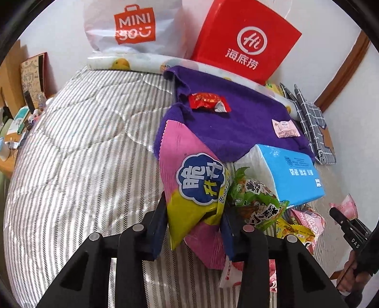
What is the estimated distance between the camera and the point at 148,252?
0.059m

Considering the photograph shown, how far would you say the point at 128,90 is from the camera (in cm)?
24.4

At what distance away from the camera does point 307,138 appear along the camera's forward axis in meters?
0.378

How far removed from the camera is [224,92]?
1.065 ft

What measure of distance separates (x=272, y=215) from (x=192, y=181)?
0.073 m

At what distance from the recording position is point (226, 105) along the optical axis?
0.244 metres

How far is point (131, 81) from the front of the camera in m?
0.264

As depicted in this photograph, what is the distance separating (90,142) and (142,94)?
0.132 meters

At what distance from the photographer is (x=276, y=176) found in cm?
14.6

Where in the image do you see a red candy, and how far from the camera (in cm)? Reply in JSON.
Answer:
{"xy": [208, 101], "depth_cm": 24.0}

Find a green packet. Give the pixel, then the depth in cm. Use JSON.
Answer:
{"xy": [253, 198], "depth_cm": 10.2}

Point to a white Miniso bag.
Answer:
(135, 24)

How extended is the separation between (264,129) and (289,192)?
0.197 metres

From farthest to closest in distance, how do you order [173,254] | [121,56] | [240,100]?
[240,100] → [121,56] → [173,254]

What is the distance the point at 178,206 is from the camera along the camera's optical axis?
0.091 metres

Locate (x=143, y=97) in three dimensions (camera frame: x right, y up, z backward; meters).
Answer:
(-0.083, 0.102, -0.243)

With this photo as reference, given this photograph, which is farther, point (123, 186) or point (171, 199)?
point (123, 186)

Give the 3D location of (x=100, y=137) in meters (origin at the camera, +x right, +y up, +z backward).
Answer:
(-0.119, 0.023, -0.172)

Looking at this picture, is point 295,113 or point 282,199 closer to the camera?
point 282,199

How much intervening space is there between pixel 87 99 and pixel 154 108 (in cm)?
12.6
